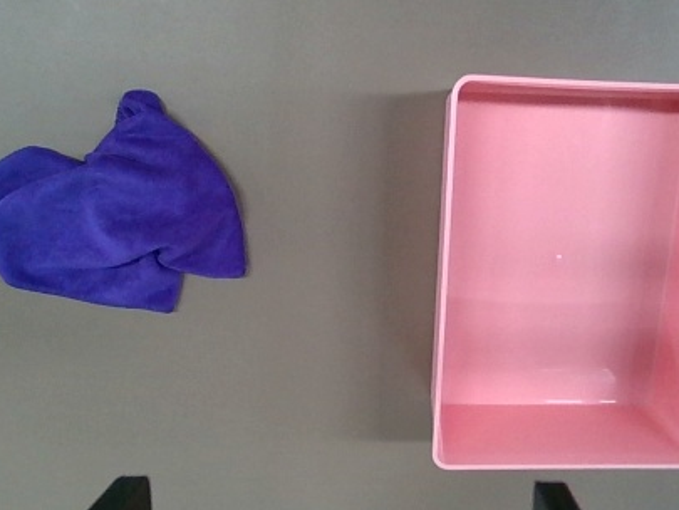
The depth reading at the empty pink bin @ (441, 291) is 50.9 cm.
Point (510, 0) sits 53.3 cm from the camera.
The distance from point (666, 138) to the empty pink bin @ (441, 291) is 25.4 cm.
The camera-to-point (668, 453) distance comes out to 54.1 cm.
